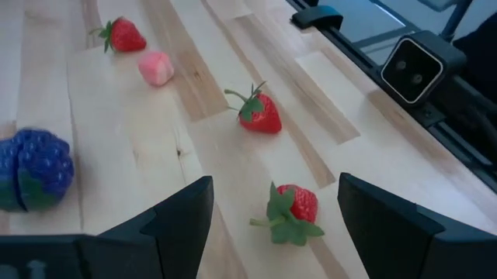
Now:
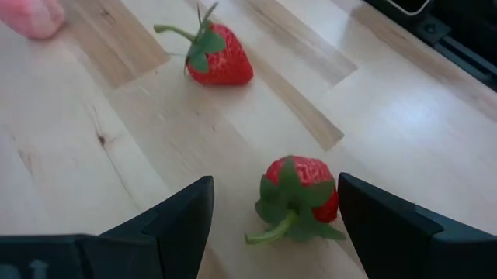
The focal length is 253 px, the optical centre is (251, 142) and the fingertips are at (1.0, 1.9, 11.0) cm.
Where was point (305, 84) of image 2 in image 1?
[317, 140]
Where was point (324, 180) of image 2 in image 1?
[306, 202]
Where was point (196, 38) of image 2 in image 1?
[248, 100]
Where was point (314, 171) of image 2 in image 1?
[301, 195]
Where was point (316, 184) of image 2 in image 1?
[300, 203]
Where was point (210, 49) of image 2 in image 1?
[255, 109]
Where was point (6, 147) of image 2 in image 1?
[126, 146]
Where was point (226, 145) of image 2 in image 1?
[253, 171]
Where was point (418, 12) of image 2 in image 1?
[414, 101]
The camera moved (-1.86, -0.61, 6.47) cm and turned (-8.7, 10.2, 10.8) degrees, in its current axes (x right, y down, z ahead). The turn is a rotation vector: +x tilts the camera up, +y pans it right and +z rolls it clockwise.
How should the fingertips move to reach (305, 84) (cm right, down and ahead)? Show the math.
Match in image 1: (317, 140)
Lens distortion: small
Corrected for the turn = (317, 140) rotated by (8.7, -10.2, -10.8) degrees = (266, 94)
Disparity in x = 266 − 305 = -39 px
Pixels from centre = 266 − 251 = 15 px
Depth = (focal length × move right − pixels from centre × move ahead) ÷ disparity = (253 × (-1.86) − 15 × 6.47) ÷ (-39) = (-470.58 − 97.05) ÷ (-39) = -567.63 ÷ (-39) = 14.6 cm
Right of the camera = (x − centre x) × depth ÷ focal length = (305 − 251) × 14.6 ÷ 253 = 3.1 cm
Down from the camera = (y − centre y) × depth ÷ focal length = (84 − 142) × 14.6 ÷ 253 = -3.3 cm
Offset = (right, down, depth) − fingertips = (3.1, -3.3, 14.6) − (1.0, 1.9, 11.0) = (2.1, -5.2, 3.6) cm
Between the fingers? no
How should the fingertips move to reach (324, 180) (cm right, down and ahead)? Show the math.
Match in image 1: (306, 202)
Lens distortion: small
Corrected for the turn = (306, 202) rotated by (8.7, -10.2, -10.8) degrees = (266, 155)
Disparity in x = 266 − 324 = -58 px
Pixels from centre = 266 − 251 = 15 px
Depth = (focal length × move right − pixels from centre × move ahead) ÷ disparity = (253 × (-1.86) − 15 × 6.47) ÷ (-58) = (-470.58 − 97.05) ÷ (-58) = -567.63 ÷ (-58) = 9.8 cm
Right of the camera = (x − centre x) × depth ÷ focal length = (324 − 251) × 9.8 ÷ 253 = 2.8 cm
Down from the camera = (y − centre y) × depth ÷ focal length = (180 − 142) × 9.8 ÷ 253 = 1.5 cm
Offset = (right, down, depth) − fingertips = (2.8, 1.5, 9.8) − (1.0, 1.9, 11.0) = (1.8, -0.4, -1.2) cm
Between the fingers? yes
